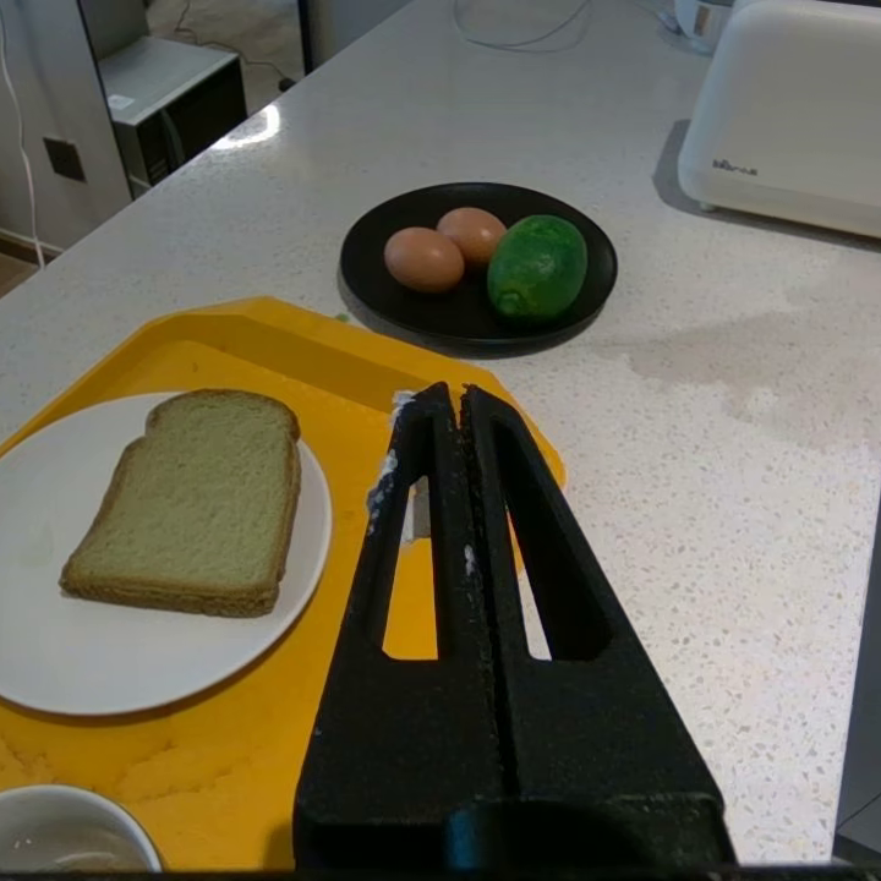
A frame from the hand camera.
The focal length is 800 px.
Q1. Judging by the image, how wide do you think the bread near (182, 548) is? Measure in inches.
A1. 4.1 inches

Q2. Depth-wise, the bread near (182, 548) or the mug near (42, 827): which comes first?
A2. the mug

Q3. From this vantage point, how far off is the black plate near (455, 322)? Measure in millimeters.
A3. 550 millimeters

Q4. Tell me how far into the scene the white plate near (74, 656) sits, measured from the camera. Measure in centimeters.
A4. 37.9 centimeters

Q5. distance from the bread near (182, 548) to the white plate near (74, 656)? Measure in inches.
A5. 2.8 inches

